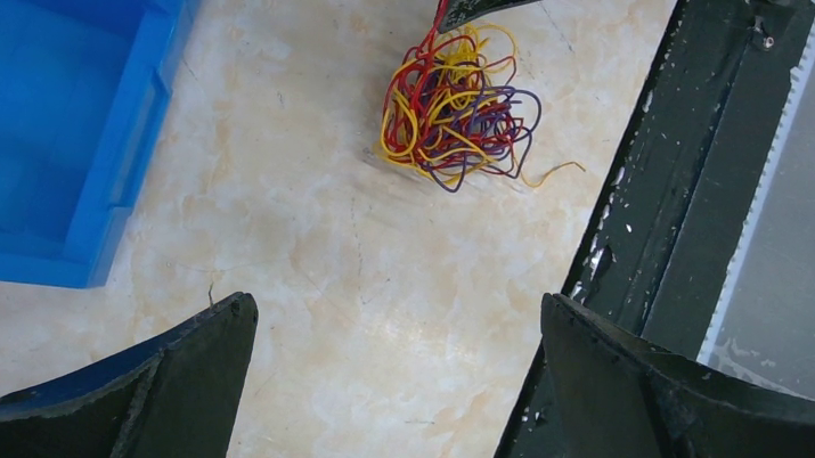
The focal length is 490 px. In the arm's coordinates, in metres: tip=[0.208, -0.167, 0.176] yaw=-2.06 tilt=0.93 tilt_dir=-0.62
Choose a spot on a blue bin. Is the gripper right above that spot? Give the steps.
Blue bin: pixel (45, 49)
Spot straight below the gripper: (352, 288)
Offset right in the picture ≈ -0.176 m
Offset up in the picture ≈ 0.135 m
Picture right, in the arm's axes = (cos(yaw), sin(yaw)) = (cos(-2.06), sin(-2.06)) = (-0.470, -0.883)
Picture up, in the arm's axes = (-sin(yaw), cos(yaw)) = (0.883, -0.470)
Move = offset right × picture right + offset up × picture up = -0.176 × (-0.470, -0.883) + 0.135 × (0.883, -0.470) = (0.202, 0.092) m
New position = tip + move = (0.208, -0.167) + (0.202, 0.092) = (0.410, -0.075) m
Length of the move = √(0.202² + 0.092²) = 0.222 m
Lined up (within 0.02 m)? 0.222 ≥ 0.02, so no
